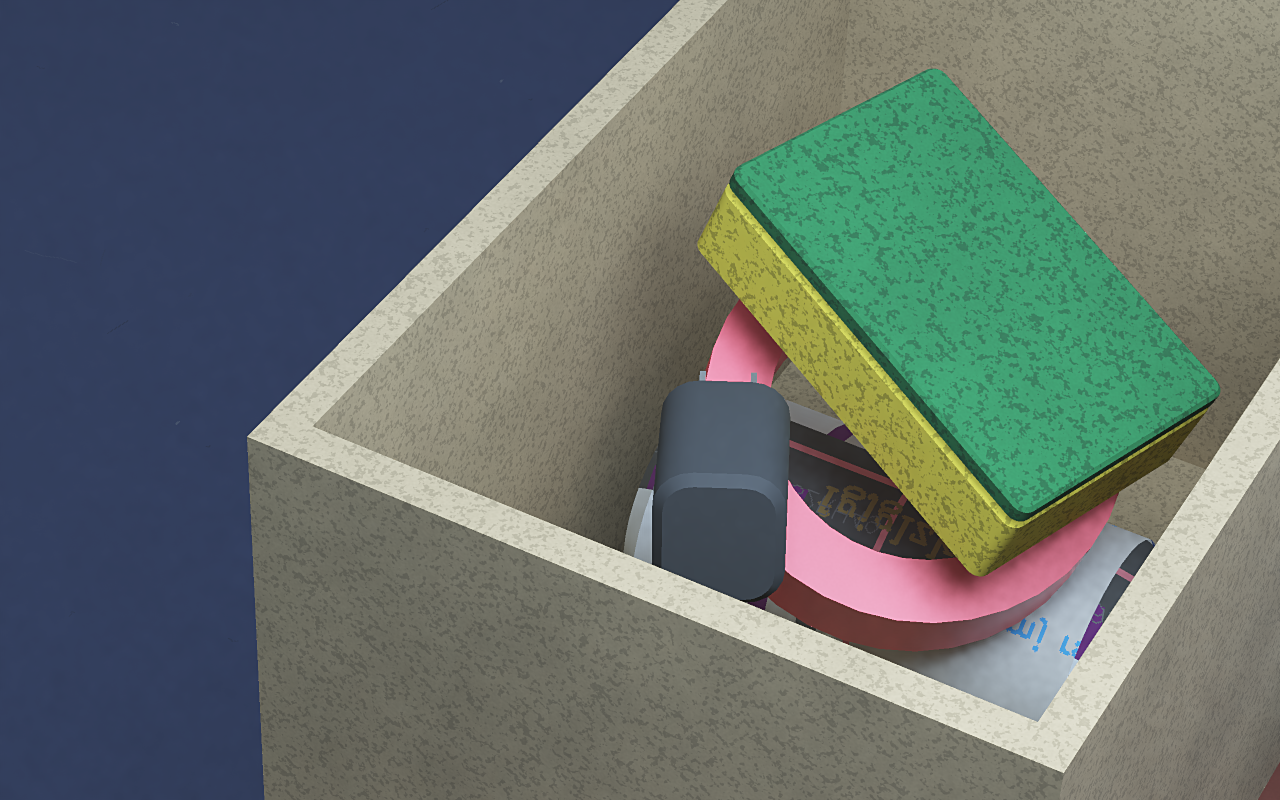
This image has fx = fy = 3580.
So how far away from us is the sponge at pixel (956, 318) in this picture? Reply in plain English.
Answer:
The camera is separated from the sponge at pixel (956, 318) by 34.1 inches.
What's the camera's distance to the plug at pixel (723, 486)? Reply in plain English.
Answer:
From where the picture was taken, the plug at pixel (723, 486) is about 32.6 inches away.
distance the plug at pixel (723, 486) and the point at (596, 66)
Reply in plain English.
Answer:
In the real scene, the plug at pixel (723, 486) and the point at (596, 66) are separated by 63.0 inches, point to point.
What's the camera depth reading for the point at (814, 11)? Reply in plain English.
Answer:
Measured from the camera, the point at (814, 11) is 39.4 inches away.
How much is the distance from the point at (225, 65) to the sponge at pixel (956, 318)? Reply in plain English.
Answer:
A string stretched from the point at (225, 65) to the sponge at pixel (956, 318) would measure 62.4 inches.
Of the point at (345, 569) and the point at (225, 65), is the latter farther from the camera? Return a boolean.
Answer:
True
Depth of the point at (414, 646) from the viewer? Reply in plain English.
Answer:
The distance from the camera to the point at (414, 646) is 32.1 inches.
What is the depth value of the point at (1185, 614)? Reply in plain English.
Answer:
The range from the camera to the point at (1185, 614) is 31.0 inches.
